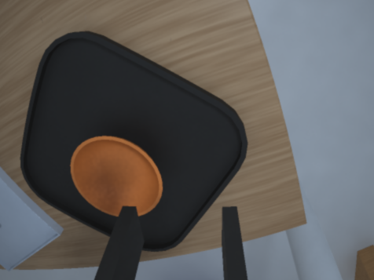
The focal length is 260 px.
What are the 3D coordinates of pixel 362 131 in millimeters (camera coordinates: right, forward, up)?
(793, 993, 37)

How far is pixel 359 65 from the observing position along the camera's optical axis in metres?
0.868

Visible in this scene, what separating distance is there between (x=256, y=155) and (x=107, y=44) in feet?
0.521

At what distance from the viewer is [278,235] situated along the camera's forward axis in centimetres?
131.1

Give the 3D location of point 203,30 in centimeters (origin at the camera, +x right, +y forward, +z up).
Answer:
(1.1, 18.6, 8.3)

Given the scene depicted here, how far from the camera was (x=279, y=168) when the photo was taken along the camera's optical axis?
0.234m

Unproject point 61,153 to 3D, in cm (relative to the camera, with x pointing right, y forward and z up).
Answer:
(-12.9, 24.7, -1.5)

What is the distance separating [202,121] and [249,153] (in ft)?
0.176

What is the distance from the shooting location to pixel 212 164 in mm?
235

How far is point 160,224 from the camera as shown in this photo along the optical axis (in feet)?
0.904

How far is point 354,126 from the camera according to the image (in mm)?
987

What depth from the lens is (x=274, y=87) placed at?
0.659 feet

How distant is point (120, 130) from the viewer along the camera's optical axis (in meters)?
0.228

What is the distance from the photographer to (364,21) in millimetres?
785
